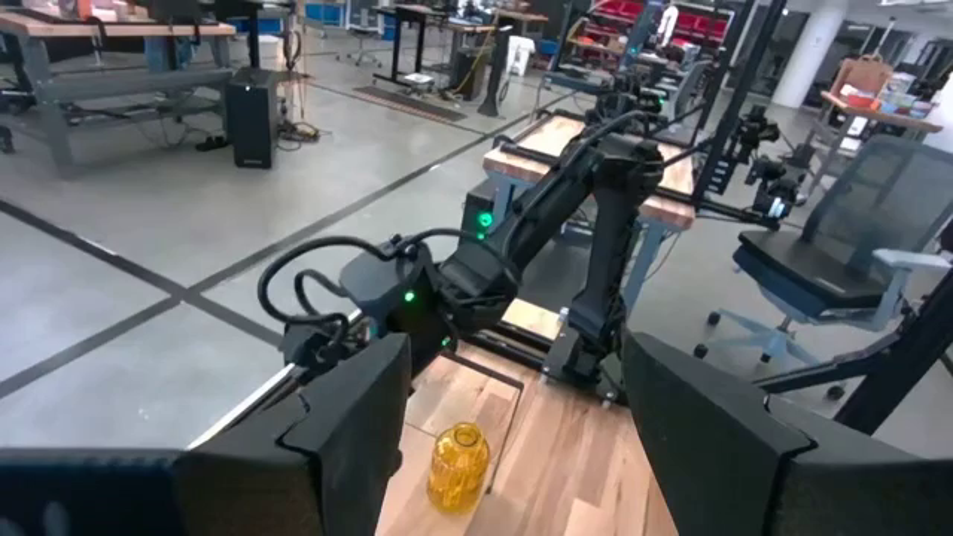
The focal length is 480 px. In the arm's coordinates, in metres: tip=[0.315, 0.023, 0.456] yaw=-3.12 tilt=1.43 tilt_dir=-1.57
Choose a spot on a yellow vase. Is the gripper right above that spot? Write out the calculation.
Yellow vase: pixel (462, 448)
Going straight down, the gripper lands: below the image
Error right in the image ≈ 0.027 m
Error up in the image ≈ 0.268 m
Image right, in the arm's axes = (cos(yaw), sin(yaw)) = (cos(-3.12), sin(-3.12)) = (-1.000, -0.022)
Image up, in the arm's axes = (-sin(yaw), cos(yaw)) = (0.022, -1.000)
Move = error right × image right + error up × image up = 0.027 × (-1.000, -0.022) + 0.268 × (0.022, -1.000) = (-0.021, -0.269) m
Goal = tip + move = (0.315, 0.023) + (-0.021, -0.269) = (0.294, -0.246) m
Distance to move = √((-0.021)² + (-0.269)²) = 0.270 m
Lined up (within 0.02 m)? 0.270 ≥ 0.02, so no
